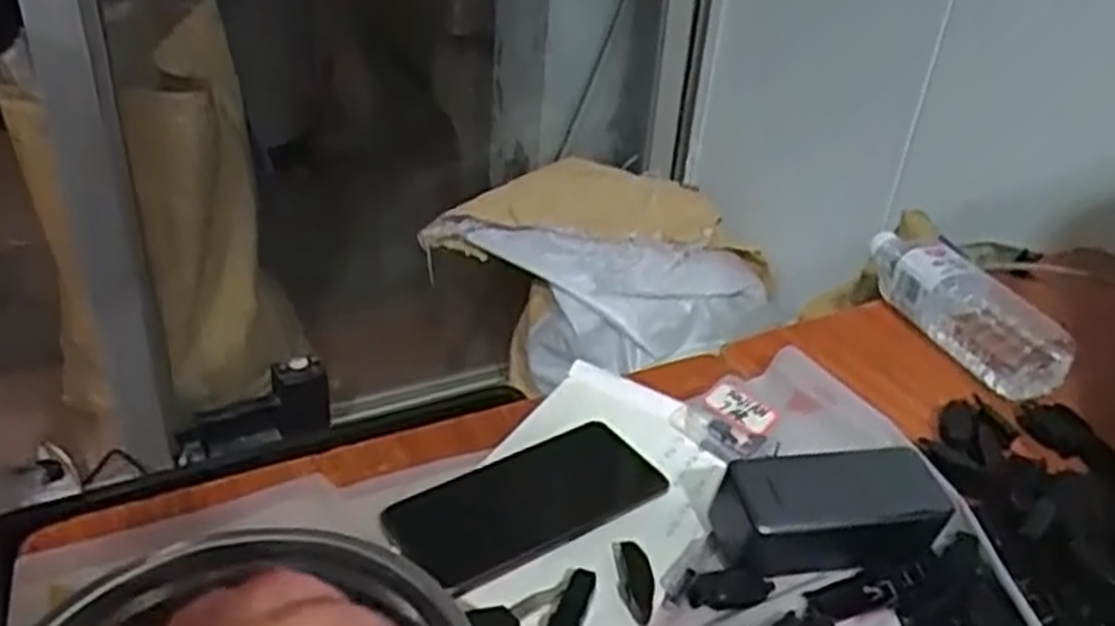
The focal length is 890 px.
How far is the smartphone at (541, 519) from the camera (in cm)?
55.4
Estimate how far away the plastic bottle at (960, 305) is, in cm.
74.3
